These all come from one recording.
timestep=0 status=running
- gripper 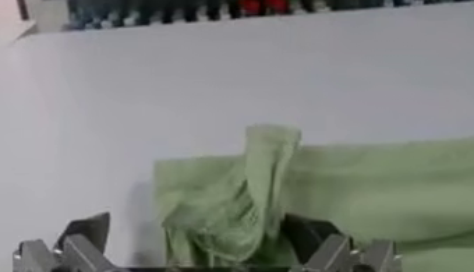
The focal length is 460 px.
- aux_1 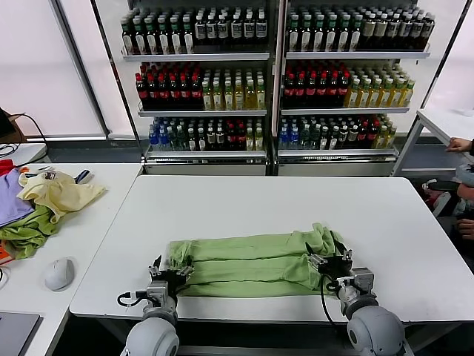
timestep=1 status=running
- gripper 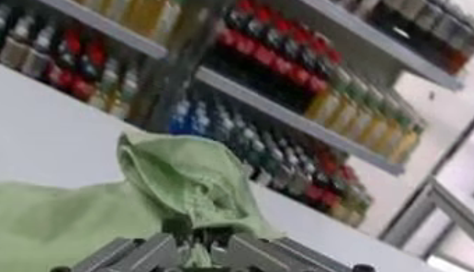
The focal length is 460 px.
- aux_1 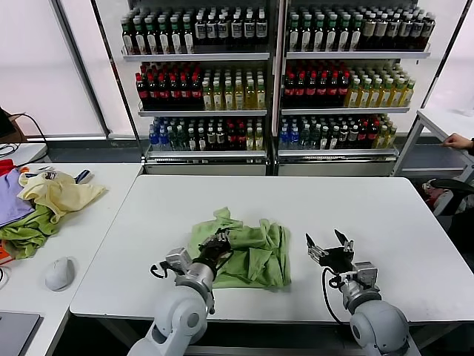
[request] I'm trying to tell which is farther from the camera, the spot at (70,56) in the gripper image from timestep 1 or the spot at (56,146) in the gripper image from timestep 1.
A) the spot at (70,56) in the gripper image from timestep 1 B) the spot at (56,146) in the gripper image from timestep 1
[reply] A
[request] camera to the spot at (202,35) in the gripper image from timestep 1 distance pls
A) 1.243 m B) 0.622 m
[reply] A
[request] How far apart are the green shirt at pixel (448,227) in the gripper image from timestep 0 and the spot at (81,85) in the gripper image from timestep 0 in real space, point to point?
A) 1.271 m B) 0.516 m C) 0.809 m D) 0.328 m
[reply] D
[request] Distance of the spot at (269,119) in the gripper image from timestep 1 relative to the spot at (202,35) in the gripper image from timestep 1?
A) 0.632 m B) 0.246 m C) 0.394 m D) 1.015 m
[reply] A
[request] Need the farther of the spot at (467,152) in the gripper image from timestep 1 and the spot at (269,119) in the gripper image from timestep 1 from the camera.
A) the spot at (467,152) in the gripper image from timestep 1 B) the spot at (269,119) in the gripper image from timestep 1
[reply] A
